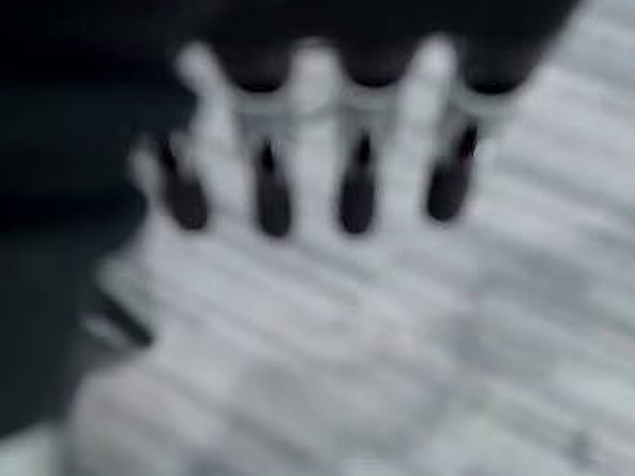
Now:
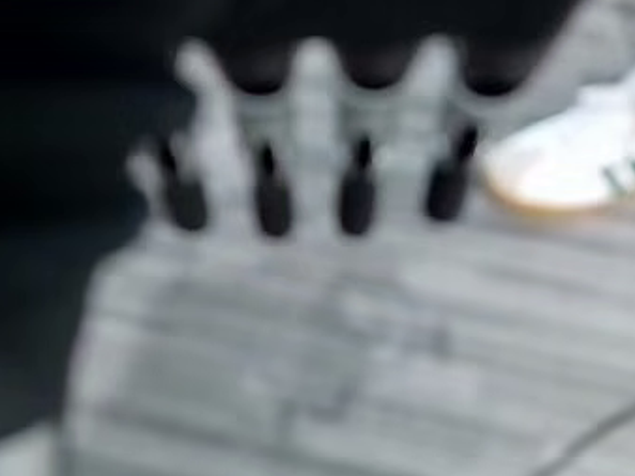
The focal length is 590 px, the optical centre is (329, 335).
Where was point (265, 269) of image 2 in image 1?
[421, 332]
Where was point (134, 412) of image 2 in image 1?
[271, 433]
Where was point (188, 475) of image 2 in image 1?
out of view
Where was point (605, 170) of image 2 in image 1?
out of view
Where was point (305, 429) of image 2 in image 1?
out of view
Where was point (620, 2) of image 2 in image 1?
out of view
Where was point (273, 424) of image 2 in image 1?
out of view
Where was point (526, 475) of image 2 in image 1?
out of view
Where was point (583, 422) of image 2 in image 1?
out of view
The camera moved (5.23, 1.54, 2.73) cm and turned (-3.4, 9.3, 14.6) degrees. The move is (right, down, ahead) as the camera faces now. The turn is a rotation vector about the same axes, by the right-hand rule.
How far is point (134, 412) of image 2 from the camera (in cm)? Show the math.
Same point in image 1: (271, 433)
Lens distortion: small
Corrected for the turn = (271, 433) rotated by (3.4, -9.3, -14.6) degrees = (197, 424)
Parallax in x = 197 − 134 = 63 px
Pixels from centre = 197 − 329 = -132 px
Depth = (focal length × move right − pixels from centre × move ahead) ÷ parallax = (590 × 5.23 − (-132) × 2.73) ÷ 63 = (3085.7 − (-360.36)) ÷ 63 = 3446.06 ÷ 63 = 54.7 cm
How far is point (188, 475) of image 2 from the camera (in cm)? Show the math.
Same point in image 1: out of view, so can't triangulate
Depth ≈ 53.9 cm
